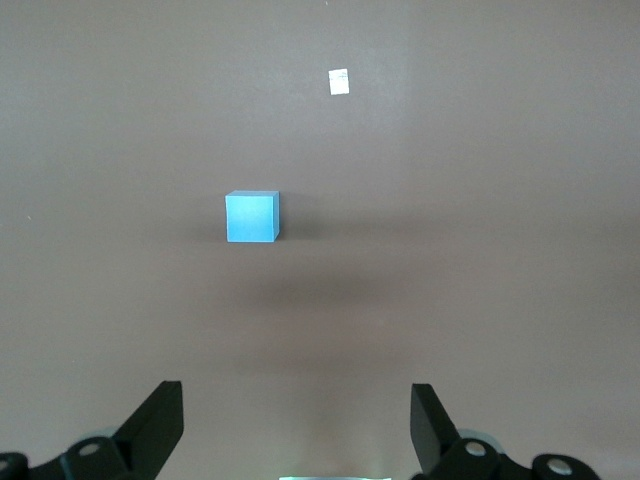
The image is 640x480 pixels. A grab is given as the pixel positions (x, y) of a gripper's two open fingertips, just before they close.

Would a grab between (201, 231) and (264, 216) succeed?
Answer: No

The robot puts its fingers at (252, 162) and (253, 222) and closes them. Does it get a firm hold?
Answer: No

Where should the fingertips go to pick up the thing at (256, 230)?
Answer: [[223, 215], [283, 214]]

